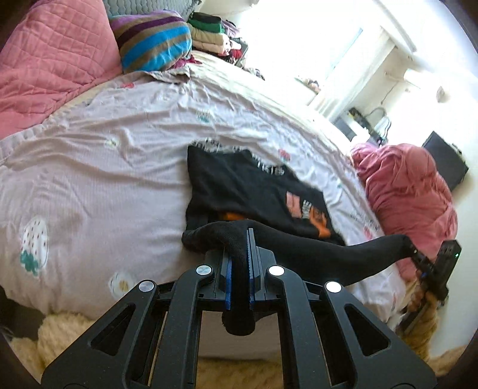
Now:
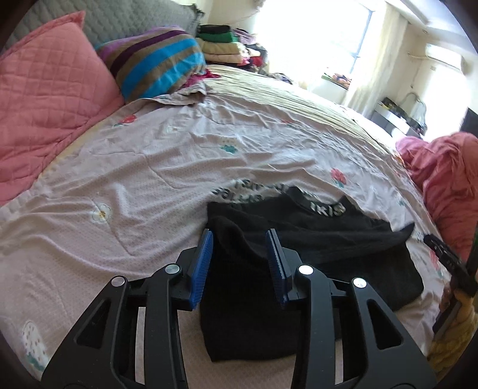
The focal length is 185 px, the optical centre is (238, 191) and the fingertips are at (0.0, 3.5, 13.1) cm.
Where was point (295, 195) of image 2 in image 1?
[247, 155]
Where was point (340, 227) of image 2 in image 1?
[278, 182]
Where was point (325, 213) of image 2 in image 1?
[267, 171]
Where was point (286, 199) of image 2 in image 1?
[240, 155]
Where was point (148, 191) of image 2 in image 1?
[146, 135]
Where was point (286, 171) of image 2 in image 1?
[243, 140]
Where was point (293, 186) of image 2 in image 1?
[246, 150]
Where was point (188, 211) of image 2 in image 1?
[174, 149]
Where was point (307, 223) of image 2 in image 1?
[253, 172]
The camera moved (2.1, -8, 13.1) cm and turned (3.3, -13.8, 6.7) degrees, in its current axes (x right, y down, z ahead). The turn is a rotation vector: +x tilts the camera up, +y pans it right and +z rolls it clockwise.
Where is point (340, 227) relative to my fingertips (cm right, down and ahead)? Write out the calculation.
In image 1: (278, 182)
Lens distortion: too large to triangulate
Depth ≈ 29.3 cm
Right of the camera ≈ 18.5 cm
Down from the camera ≈ 6.6 cm
From the fingertips = (right, down, depth) − fingertips = (18.5, 6.6, 29.3) − (0.0, 3.5, 13.1) = (18.5, 3.1, 16.2) cm
Between the fingers? no
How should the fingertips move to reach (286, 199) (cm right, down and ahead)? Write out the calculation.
In image 1: (240, 155)
Lens distortion: small
With the camera's turn undone = (240, 155) rotated by (-3.3, 13.8, -6.7) degrees = (281, 162)
Shift in y = 162 − 199 = -37 px
Pixels from centre = 162 − 191 = -29 px
Depth = (focal length × move down − pixels from centre × move ahead) ÷ shift = (185 × (-8) − (-29) × 13.1) ÷ (-37) = (-1480 − (-379.9)) ÷ (-37) = -1100.1 ÷ (-37) = 29.7 cm
Right of the camera ≈ 8.0 cm
Down from the camera ≈ 1.3 cm
From the fingertips = (right, down, depth) − fingertips = (8.0, 1.3, 29.7) − (0.0, 3.5, 13.1) = (8.0, -2.2, 16.6) cm
Between the fingers? no
